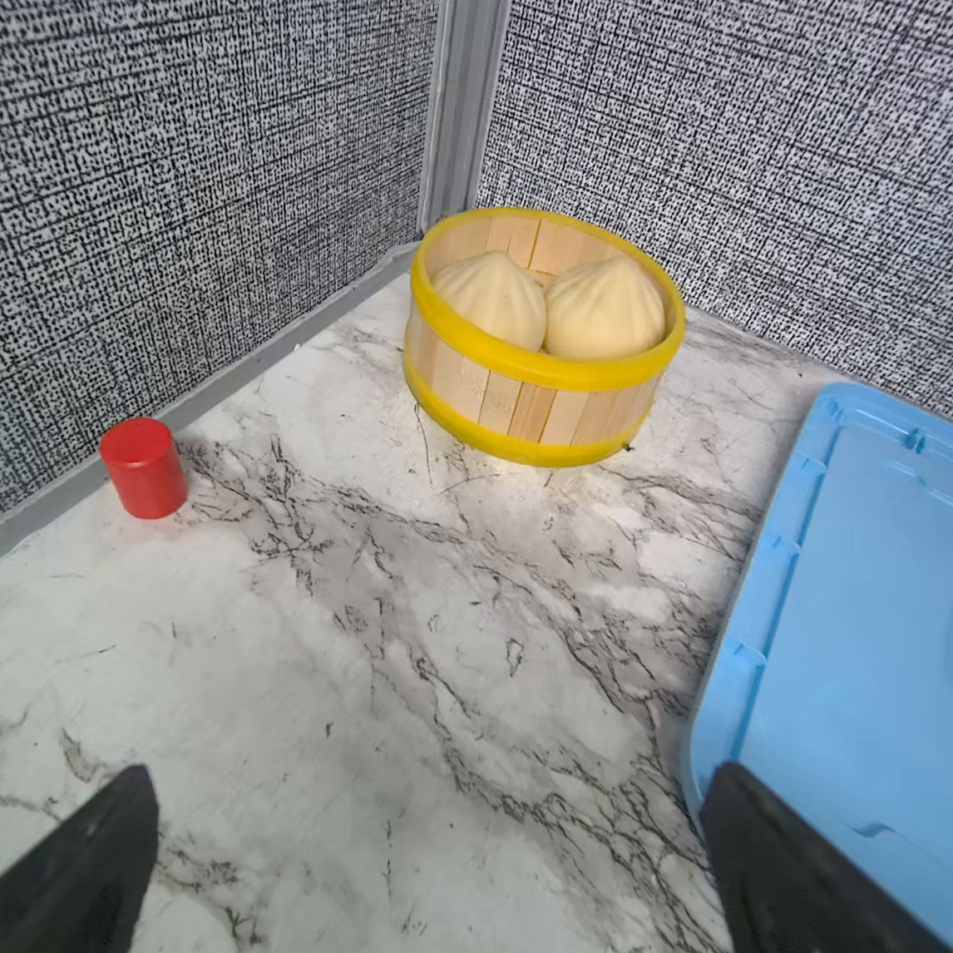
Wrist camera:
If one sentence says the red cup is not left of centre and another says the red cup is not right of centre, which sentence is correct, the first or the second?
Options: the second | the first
the second
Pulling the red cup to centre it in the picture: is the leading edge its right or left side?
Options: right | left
right
